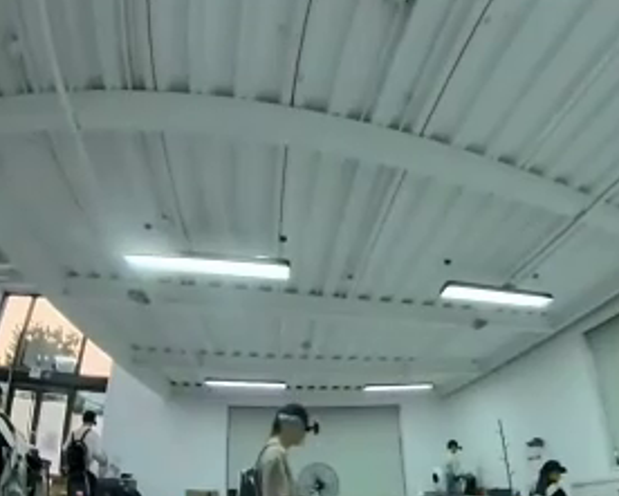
What's the distance from my viewpoint to the surface at (391,344)?
4.35 meters.
How far would I have to move to get from the surface at (391,344) to the surface at (346,126) in a straight line?
3.26 meters.
Distance, the surface at (543,337) to the surface at (566,277)?
1.47 meters.
Is the surface at (543,337) further back in the scene than the surface at (346,126)? Return a boolean.
True
Is the surface at (566,277) set back farther from the camera than the surface at (158,373)? Return a boolean.
False
what is distance of the surface at (429,461) to the camera
4.25 meters.
Find the depth of the surface at (604,479).
1.85 meters.
Could you work out the distance between the surface at (158,373) and the surface at (429,461)?
4.36 meters.
